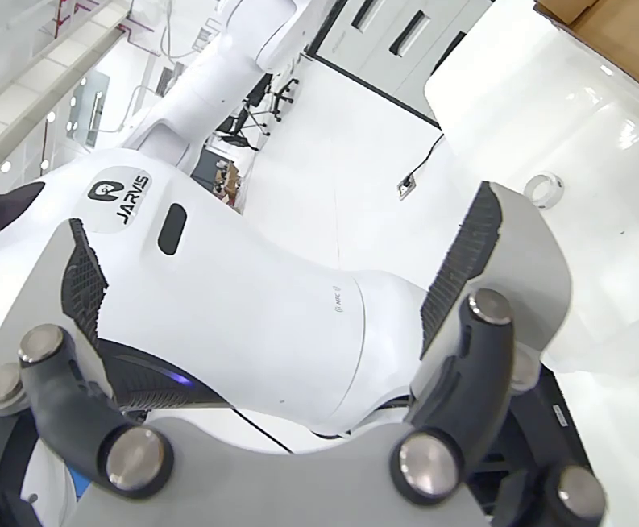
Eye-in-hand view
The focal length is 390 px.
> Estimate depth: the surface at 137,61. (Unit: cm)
436.2
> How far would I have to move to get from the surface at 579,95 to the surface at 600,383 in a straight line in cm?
35.5
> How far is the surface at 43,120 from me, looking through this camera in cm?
380.5
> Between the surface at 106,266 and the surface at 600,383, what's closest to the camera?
surface at 106,266
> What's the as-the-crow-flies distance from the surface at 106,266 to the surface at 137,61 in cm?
520.6
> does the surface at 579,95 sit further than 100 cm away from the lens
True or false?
False
